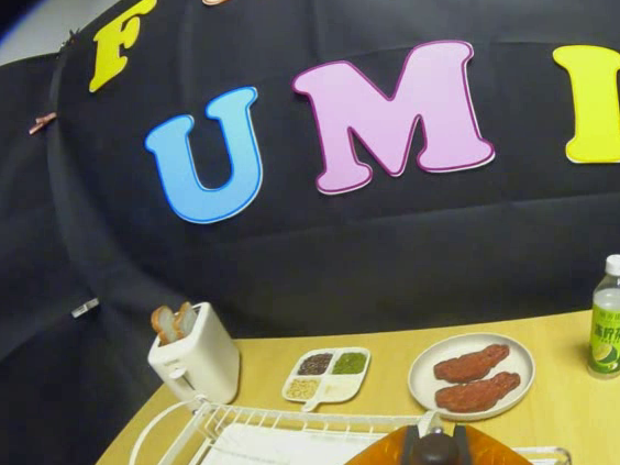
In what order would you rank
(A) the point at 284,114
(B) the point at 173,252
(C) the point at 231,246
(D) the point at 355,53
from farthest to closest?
(B) the point at 173,252 > (C) the point at 231,246 > (A) the point at 284,114 > (D) the point at 355,53

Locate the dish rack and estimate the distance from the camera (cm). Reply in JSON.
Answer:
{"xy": [211, 456], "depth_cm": 48.0}

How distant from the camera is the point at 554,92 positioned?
1.683 ft

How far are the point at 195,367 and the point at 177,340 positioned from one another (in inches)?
3.37

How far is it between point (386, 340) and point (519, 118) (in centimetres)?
55.5

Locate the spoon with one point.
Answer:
(436, 462)

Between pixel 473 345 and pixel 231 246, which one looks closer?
pixel 473 345

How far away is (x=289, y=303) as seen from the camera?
2.704 feet

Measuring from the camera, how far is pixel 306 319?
82.3 cm

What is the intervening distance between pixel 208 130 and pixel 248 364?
0.588 m

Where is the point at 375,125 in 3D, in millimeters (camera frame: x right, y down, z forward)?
(108, -230, 644)

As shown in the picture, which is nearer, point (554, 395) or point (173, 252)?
point (554, 395)

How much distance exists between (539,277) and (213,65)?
89.1 cm

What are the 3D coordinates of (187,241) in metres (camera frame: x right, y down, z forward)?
(-0.310, 0.014, 0.865)

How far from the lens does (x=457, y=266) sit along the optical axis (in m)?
0.665

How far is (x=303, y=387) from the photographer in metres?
0.578

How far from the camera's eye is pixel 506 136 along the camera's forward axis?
0.570m

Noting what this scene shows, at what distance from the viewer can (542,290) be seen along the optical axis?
0.619m

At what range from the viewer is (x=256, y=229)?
0.789m
